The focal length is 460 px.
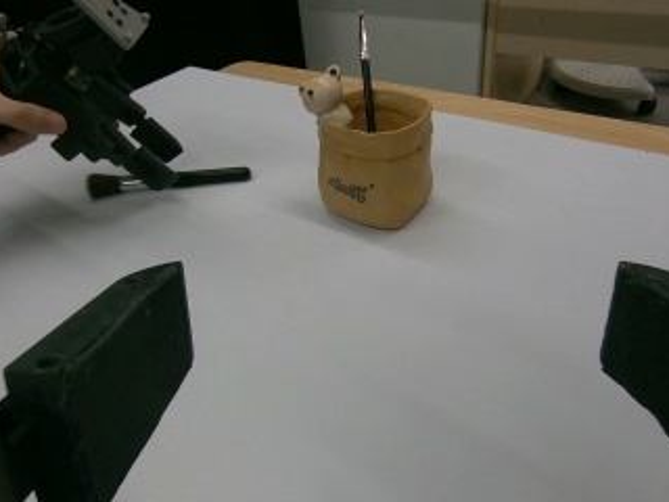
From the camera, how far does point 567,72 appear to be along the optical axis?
1.720m

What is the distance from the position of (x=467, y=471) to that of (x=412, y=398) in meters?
0.042

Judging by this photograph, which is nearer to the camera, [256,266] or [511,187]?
[256,266]

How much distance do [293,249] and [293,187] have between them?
0.084 m

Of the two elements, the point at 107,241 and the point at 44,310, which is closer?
the point at 44,310

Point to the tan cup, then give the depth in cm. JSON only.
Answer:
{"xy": [375, 157], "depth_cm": 28.8}

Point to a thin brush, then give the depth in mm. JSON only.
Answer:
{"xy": [364, 63], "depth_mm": 325}

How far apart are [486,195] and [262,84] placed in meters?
0.367

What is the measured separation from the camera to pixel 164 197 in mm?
403

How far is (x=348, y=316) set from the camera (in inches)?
10.60

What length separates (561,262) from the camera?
0.917 feet

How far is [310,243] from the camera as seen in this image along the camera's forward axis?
327mm

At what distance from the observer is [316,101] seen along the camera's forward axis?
0.288 meters

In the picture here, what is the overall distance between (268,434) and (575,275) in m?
0.200

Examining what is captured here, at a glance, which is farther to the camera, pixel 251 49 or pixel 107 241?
pixel 251 49

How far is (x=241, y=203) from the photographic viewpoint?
1.246 ft

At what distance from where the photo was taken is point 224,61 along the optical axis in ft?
4.939

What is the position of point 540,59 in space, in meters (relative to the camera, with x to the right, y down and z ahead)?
(0.854, -0.793, 1.833)

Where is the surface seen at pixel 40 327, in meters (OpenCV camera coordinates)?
(-0.187, 0.049, 0.297)
